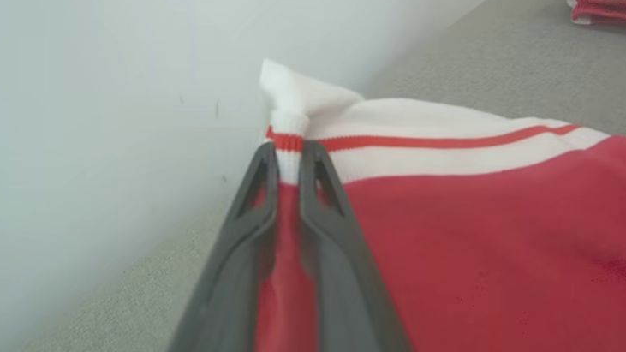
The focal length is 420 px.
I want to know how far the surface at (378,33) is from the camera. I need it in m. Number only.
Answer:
0.628
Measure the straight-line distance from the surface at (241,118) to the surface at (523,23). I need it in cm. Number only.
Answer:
34.9
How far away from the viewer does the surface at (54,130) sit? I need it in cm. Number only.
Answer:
38.6
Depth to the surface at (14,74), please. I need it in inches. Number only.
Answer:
13.6
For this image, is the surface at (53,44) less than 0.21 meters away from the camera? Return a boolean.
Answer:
False
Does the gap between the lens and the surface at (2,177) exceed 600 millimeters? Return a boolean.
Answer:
False
